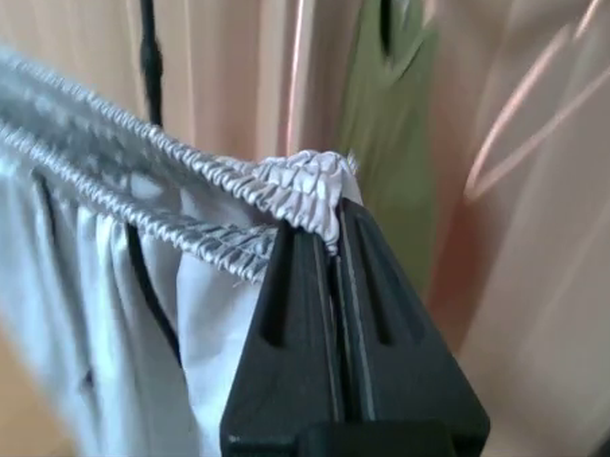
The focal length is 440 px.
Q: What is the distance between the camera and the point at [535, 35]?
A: I'd say 0.525 metres.
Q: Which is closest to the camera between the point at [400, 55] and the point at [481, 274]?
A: Should be the point at [400, 55].
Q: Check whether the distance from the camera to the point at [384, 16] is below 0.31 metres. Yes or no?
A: no
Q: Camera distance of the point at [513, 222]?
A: The depth is 0.658 metres.
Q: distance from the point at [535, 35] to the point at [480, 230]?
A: Just about 0.284 metres.
